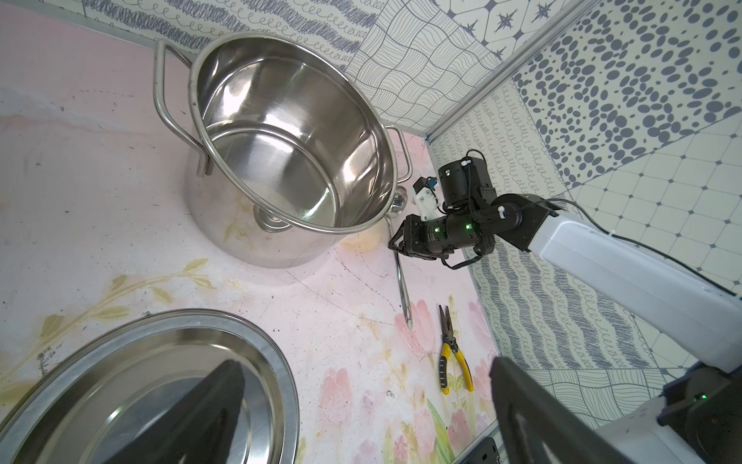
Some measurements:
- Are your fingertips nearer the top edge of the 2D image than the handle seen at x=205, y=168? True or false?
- False.
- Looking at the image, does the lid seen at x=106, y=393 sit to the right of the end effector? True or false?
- False.
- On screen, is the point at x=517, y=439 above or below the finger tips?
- Below.
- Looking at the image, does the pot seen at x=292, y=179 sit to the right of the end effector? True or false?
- False.
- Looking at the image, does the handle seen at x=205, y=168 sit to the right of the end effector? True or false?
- False.
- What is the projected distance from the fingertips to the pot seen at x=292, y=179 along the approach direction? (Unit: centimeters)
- Around 40 cm.
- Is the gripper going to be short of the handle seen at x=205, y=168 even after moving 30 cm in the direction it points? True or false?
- False.
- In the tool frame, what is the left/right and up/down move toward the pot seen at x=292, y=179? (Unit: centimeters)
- Left by 14 cm, down by 6 cm.
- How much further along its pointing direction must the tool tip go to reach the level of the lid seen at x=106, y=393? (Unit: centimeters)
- Around 9 cm.
